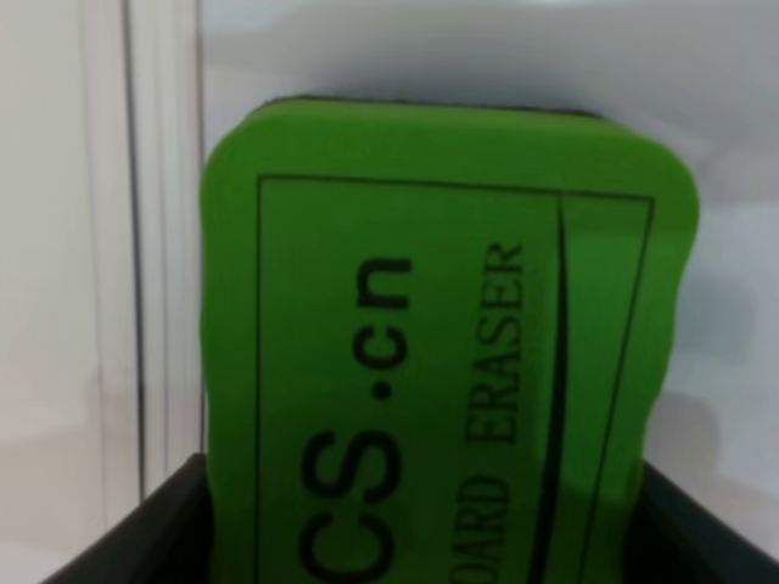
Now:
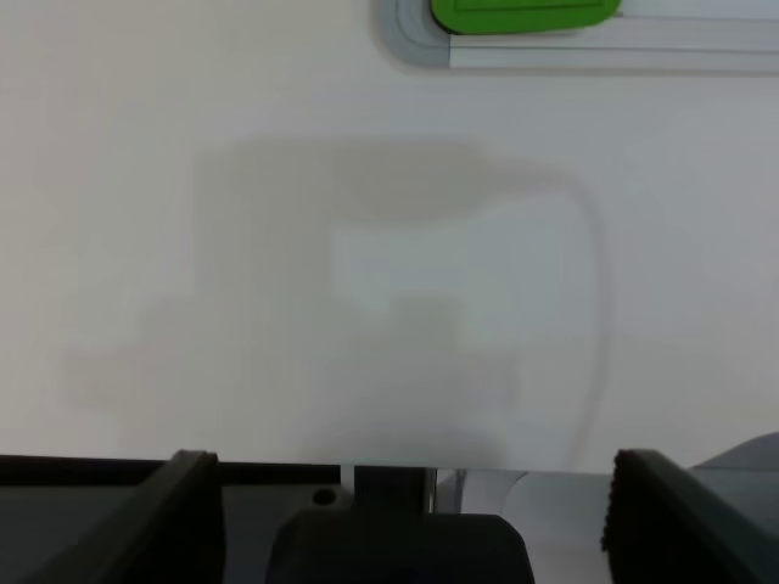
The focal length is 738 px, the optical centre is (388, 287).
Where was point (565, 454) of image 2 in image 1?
out of view
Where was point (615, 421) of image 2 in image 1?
out of view
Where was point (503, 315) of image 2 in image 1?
out of view
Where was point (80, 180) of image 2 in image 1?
out of view
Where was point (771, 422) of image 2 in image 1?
out of view
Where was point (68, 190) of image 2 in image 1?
out of view
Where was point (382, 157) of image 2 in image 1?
out of view
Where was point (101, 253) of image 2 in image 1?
out of view
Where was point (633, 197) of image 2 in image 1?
out of view
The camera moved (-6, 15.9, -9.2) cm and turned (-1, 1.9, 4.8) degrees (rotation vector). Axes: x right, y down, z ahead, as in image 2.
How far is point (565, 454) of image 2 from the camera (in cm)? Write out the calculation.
Match in image 1: out of view, so can't triangulate
Depth ≈ 33.7 cm
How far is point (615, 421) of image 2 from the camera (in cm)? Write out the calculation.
Match in image 1: out of view, so can't triangulate
Depth ≈ 32.7 cm
